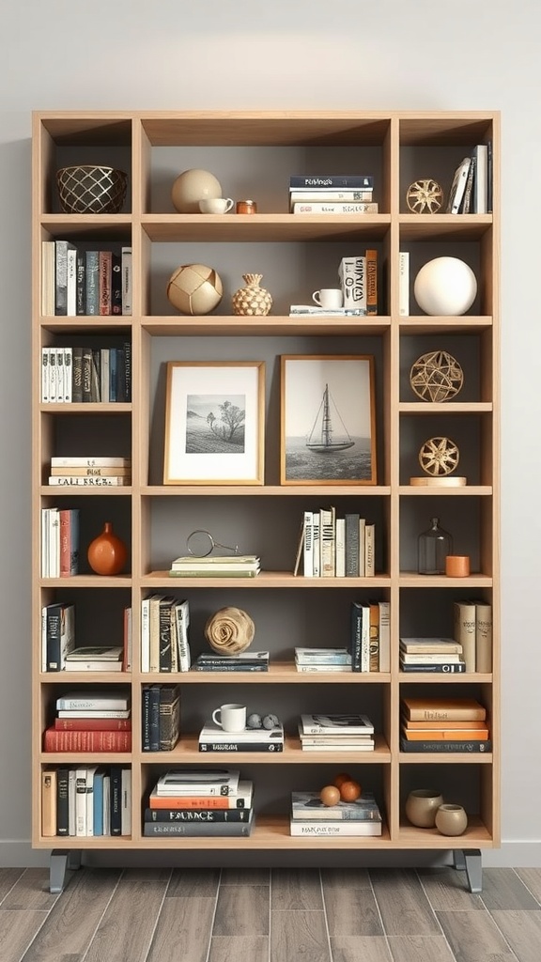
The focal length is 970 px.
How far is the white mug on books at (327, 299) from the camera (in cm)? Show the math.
Edges: (312, 298), (343, 298)
True span: about 9.6 cm
Span in pixels = 343 - 312 = 31 px
Distance from the camera = focal length * true span / span in pixels = 970 * 9.6 / 31 = 300.4 cm
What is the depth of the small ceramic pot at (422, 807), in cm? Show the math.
Edges: (424, 789), (424, 829)
True span: about 12.2 cm
Span in pixels = 829 - 789 = 40 px
Distance from the camera = focal length * true span / span in pixels = 970 * 12.2 / 40 = 295.9 cm
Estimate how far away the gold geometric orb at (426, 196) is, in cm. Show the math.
Edges: (405, 196), (443, 196)
True span: about 11.7 cm
Span in pixels = 443 - 405 = 38 px
Distance from the camera = focal length * true span / span in pixels = 970 * 11.7 / 38 = 298.7 cm
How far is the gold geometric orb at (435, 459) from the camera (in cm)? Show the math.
Edges: (438, 437), (438, 477)
True span: about 12.5 cm
Span in pixels = 477 - 437 = 40 px
Distance from the camera = focal length * true span / span in pixels = 970 * 12.5 / 40 = 303.1 cm
